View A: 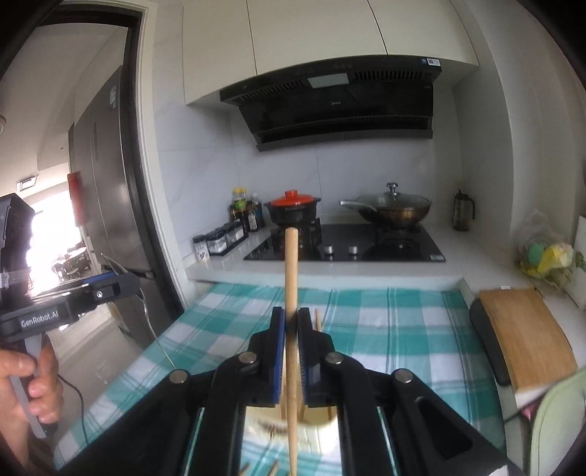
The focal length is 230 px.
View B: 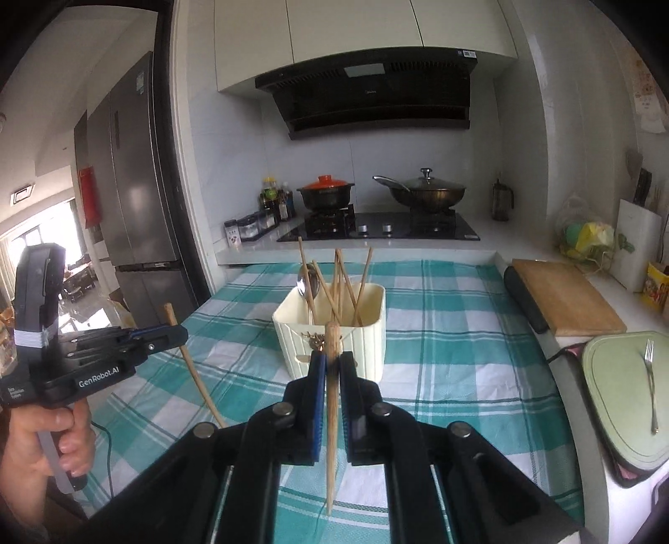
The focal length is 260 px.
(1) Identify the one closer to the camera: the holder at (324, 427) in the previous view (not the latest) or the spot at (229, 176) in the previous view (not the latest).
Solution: The holder at (324, 427) in the previous view (not the latest).
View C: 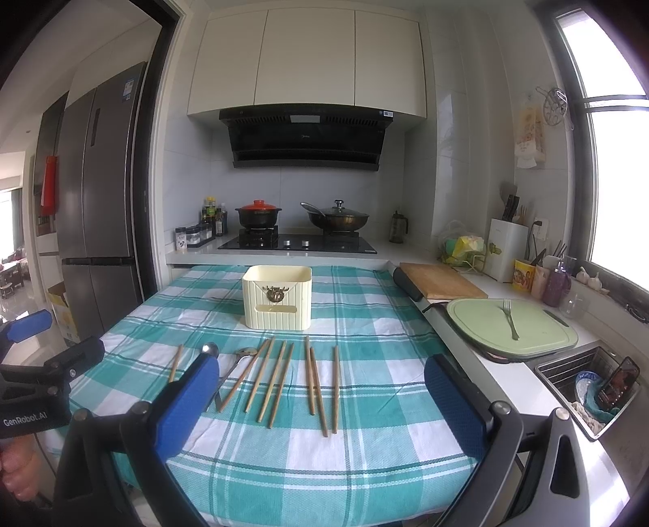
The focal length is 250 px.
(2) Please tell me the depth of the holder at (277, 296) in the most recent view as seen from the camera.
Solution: Approximately 21.9 inches.
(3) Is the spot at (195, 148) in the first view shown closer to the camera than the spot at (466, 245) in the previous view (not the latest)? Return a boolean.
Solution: False
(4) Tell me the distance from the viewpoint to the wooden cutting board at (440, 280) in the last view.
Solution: Approximately 29.4 inches.
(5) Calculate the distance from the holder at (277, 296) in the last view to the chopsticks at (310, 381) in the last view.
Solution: Approximately 8.4 inches.
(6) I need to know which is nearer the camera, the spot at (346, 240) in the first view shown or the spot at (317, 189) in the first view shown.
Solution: The spot at (346, 240) in the first view shown.
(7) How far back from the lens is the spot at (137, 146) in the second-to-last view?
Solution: Approximately 30.1 inches.
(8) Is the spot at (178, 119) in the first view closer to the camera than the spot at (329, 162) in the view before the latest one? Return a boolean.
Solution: True
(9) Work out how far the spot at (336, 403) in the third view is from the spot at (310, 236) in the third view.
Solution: Approximately 46.2 inches.
